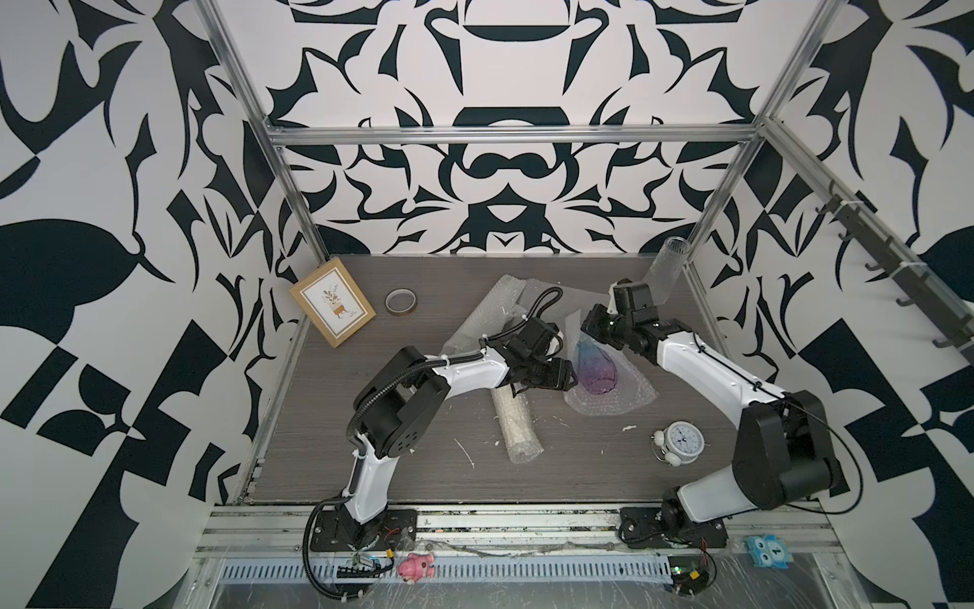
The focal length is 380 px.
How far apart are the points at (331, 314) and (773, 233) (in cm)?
109.9
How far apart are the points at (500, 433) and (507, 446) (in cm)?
3.8
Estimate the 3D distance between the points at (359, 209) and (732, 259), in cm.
106.0
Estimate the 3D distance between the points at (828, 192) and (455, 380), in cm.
74.5
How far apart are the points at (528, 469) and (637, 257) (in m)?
0.779
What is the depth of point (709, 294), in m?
1.181
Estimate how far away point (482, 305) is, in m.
1.020
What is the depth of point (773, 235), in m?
0.906
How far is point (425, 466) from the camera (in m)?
0.842
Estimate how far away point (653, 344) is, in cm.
63.2
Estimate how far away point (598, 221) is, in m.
1.175
